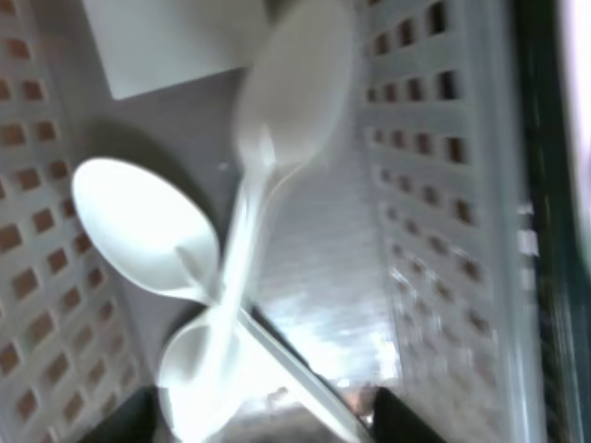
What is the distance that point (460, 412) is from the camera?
0.141 m

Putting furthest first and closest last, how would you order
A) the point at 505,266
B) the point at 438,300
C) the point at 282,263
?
the point at 282,263 > the point at 438,300 > the point at 505,266

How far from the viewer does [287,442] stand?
20.8 cm

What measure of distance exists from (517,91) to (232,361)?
0.145 meters

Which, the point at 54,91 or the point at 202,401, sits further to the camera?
the point at 202,401

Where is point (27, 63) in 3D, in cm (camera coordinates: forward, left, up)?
(15.0, 8.6, 5.1)

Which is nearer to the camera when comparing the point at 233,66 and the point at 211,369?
the point at 233,66

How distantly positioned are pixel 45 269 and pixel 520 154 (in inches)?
4.97

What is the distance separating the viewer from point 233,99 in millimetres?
172

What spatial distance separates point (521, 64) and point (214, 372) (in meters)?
0.152

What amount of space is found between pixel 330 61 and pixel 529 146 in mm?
84

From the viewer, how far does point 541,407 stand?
0.109 metres

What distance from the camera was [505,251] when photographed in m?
0.102

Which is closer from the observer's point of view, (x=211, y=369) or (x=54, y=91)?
(x=54, y=91)

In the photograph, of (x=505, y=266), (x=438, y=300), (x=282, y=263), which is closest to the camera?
(x=505, y=266)

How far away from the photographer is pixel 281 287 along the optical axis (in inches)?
7.51

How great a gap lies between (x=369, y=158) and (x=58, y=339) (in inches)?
4.69

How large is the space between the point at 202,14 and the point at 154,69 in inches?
0.98

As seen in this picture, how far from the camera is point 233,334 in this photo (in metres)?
0.191

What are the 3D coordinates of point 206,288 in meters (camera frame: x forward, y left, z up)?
(0.184, 0.035, -0.026)

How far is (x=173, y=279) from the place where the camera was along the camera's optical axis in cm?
18.1

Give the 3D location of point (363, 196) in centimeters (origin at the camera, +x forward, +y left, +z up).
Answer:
(18.5, -2.5, 0.9)

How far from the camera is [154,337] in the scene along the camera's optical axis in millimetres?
191
